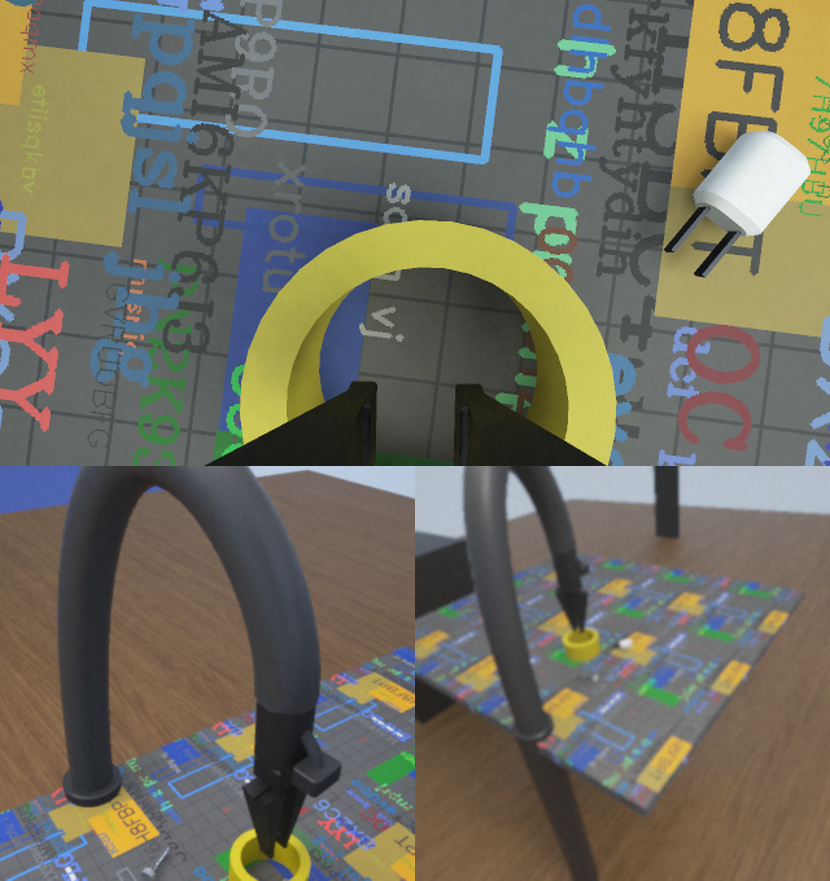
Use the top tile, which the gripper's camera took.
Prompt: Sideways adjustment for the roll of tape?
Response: About 4.0 centimeters to the right, I think.

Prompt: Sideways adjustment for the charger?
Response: About 10.2 centimeters to the right, I think.

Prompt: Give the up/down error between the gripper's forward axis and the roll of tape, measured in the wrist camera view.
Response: Approximately 2.1 centimeters up.

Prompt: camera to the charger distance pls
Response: The camera is 18.8 centimeters from the charger.

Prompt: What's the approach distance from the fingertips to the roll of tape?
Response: About 1.8 centimeters.

